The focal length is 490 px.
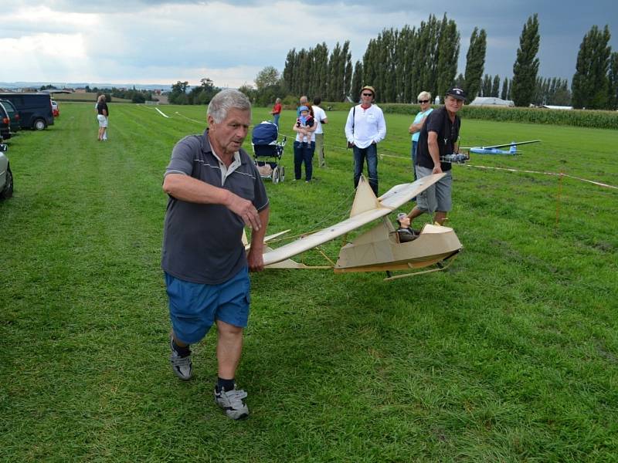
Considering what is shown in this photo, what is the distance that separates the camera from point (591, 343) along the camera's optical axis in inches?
177

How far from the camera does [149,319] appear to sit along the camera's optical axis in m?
4.82

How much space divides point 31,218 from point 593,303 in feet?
27.6

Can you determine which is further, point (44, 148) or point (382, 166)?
point (44, 148)

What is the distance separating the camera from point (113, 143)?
2058cm

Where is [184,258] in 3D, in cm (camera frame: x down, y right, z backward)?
(17, -79, -313)

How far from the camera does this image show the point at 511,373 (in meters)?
3.95

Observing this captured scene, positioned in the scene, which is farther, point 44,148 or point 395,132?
point 395,132

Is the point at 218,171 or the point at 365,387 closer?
the point at 218,171

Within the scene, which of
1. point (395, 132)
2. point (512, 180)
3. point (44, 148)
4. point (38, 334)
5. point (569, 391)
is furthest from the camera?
point (395, 132)

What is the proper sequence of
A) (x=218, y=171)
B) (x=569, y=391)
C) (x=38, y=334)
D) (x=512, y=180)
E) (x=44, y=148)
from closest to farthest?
1. (x=218, y=171)
2. (x=569, y=391)
3. (x=38, y=334)
4. (x=512, y=180)
5. (x=44, y=148)

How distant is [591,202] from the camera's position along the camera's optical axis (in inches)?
425

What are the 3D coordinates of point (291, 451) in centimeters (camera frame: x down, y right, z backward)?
(137, -11, -309)

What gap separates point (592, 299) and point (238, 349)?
4.19m

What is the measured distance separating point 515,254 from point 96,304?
218 inches

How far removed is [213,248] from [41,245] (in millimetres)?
4964

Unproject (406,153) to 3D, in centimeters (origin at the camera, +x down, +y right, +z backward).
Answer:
(-302, 380, -1923)

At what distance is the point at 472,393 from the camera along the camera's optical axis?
3.70 m

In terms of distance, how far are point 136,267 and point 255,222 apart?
3.98 m

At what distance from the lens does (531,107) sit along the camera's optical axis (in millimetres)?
63344

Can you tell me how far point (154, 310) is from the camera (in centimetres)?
503

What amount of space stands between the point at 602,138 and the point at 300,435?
119 feet

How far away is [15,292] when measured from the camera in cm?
531
